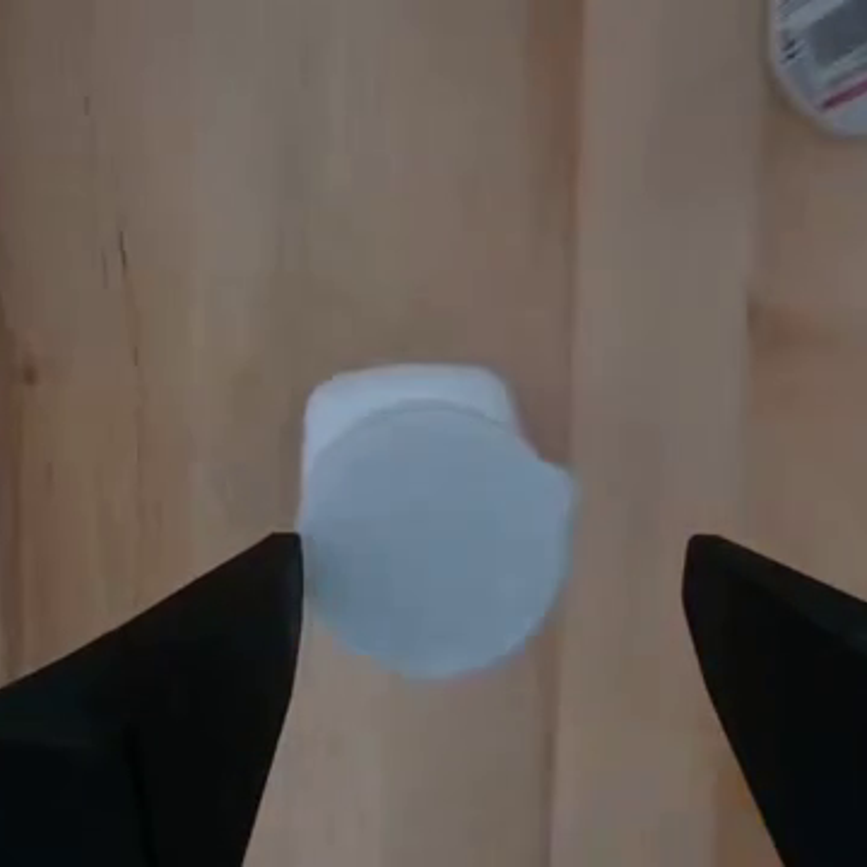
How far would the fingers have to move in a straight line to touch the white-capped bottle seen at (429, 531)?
Right now, the white-capped bottle seen at (429, 531) is 1.3 centimeters from the gripper tips.

